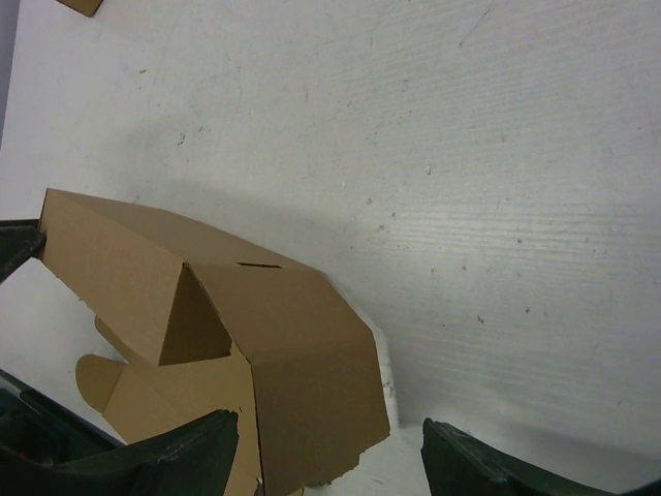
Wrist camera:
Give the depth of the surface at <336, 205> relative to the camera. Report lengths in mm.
Roughly 234 millimetres from the viewpoint.
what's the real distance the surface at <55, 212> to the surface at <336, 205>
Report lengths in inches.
7.2 inches
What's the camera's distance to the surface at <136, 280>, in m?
Around 0.193 metres.
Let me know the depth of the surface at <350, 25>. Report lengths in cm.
It's roughly 24.0 centimetres from the lens.
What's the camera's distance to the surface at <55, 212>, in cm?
It's 25.9 centimetres away.
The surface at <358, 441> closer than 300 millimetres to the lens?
Yes.
